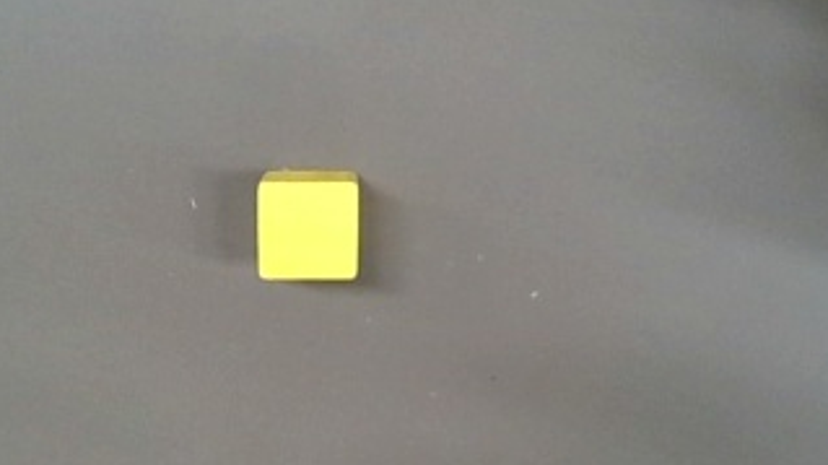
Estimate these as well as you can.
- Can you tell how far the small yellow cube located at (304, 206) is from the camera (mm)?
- 498 mm
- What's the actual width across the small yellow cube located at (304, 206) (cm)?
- 5.0 cm
